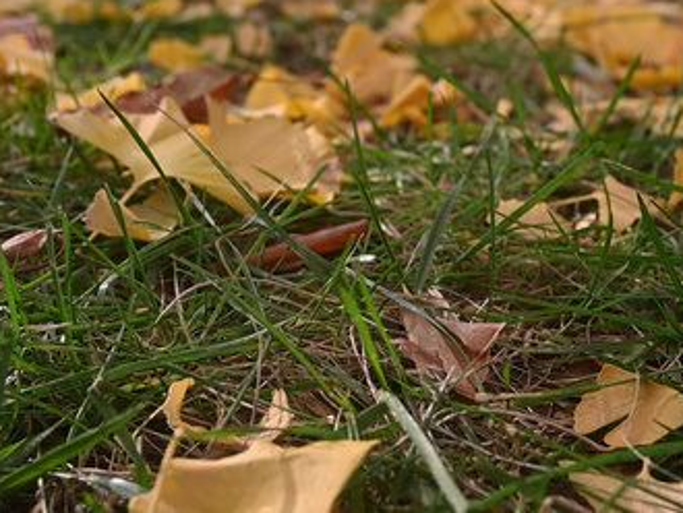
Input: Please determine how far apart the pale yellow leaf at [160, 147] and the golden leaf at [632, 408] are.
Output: Around 0.196 meters
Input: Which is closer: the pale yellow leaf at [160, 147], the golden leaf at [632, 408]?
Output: The golden leaf
